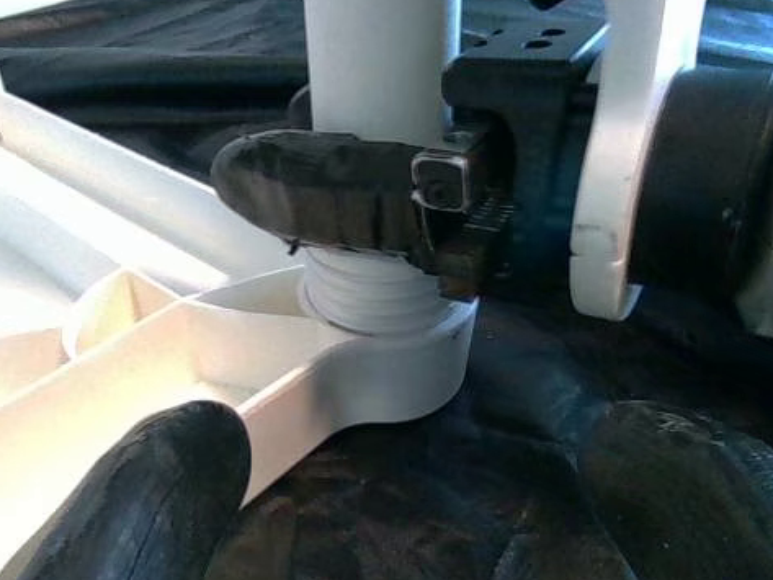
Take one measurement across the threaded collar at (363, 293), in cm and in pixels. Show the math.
Physical size ≈ 4.4 cm
Edges: (306, 285), (450, 305)
Size in the image = √((450 - 306)² + (305 - 285)²) = 145 px
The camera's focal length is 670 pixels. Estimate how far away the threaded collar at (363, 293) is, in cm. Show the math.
Depth = focal length × physical size / size in the image = 670 × 4.4 / 145 = 20.3 cm
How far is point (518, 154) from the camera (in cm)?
14.4
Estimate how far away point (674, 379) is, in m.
0.218
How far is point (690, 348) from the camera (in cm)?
22.7
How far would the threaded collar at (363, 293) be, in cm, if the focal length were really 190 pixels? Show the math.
Depth = focal length × physical size / size in the image = 190 × 4.4 / 145 = 5.8 cm
